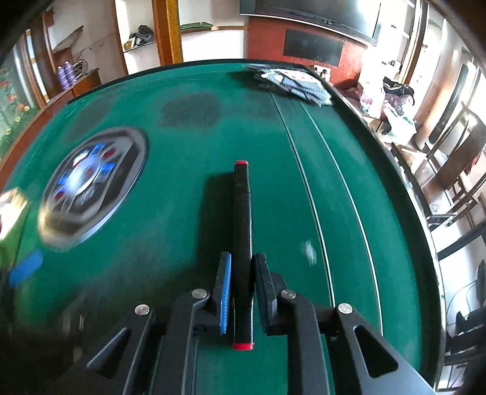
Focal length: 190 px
Q: What's the range from the camera to the red-capped black marker (centimeters)? Format: JSON
A: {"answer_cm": 11}
